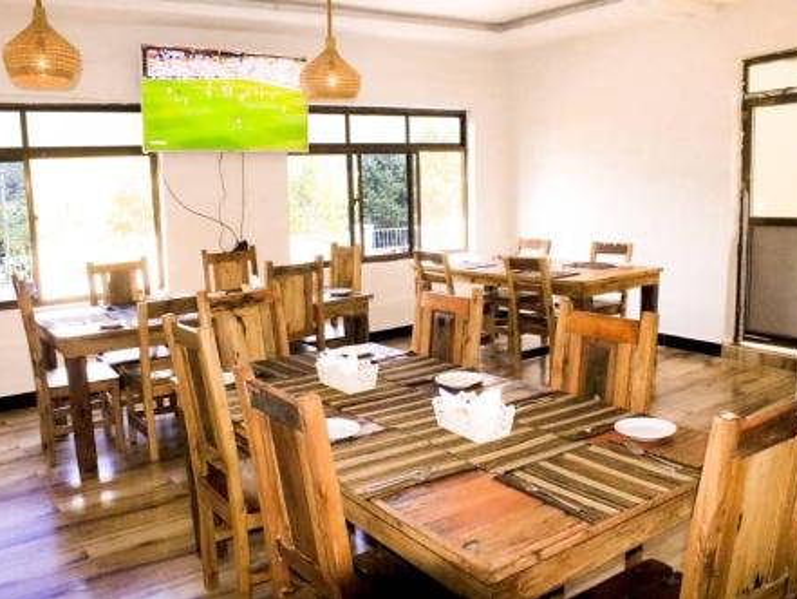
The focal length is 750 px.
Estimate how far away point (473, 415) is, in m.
2.11
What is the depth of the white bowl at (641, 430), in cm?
209.0
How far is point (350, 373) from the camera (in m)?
2.65
